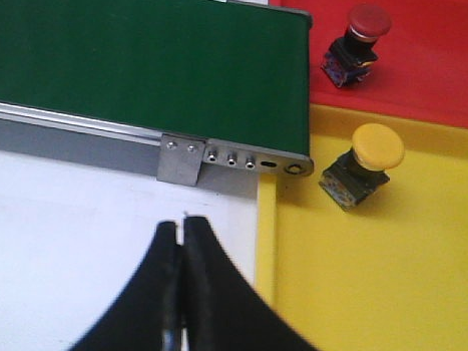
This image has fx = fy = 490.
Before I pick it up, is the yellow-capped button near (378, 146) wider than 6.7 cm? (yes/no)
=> no
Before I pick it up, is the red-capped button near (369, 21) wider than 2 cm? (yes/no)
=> yes
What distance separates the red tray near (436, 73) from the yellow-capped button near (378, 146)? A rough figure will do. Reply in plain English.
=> ~20 cm
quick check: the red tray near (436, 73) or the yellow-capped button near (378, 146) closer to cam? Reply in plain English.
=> The closer one is the yellow-capped button.
